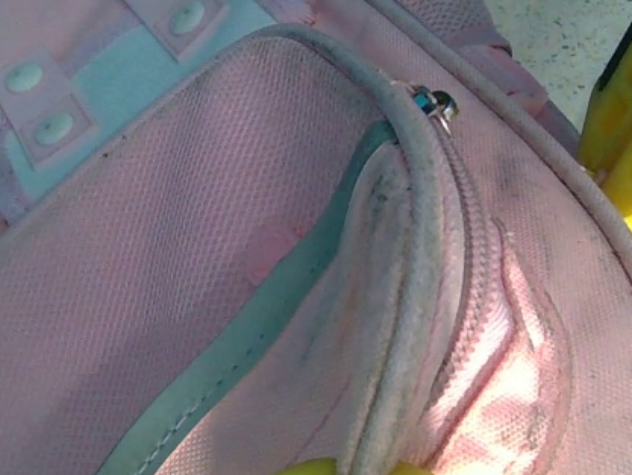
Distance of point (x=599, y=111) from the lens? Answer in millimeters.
152 millimeters.

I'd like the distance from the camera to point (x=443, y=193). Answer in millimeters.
87 millimeters.

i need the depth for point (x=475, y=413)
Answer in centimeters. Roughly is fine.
9 centimeters.

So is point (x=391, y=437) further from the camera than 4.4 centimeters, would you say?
Yep.

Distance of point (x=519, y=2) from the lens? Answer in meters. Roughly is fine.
0.31 meters.

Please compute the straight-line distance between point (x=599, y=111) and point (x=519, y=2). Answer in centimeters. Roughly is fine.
19 centimeters.

